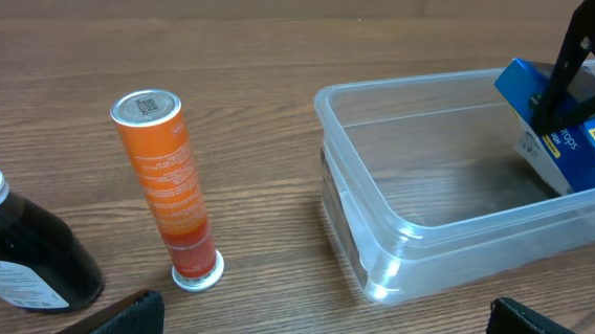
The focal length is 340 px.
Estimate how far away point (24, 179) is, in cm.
27.9
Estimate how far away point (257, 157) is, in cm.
32.3
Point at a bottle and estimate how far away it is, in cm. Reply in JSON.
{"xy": [45, 276], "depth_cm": 17.9}
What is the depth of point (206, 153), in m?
0.321
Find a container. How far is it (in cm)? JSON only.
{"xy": [445, 214], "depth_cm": 29.5}
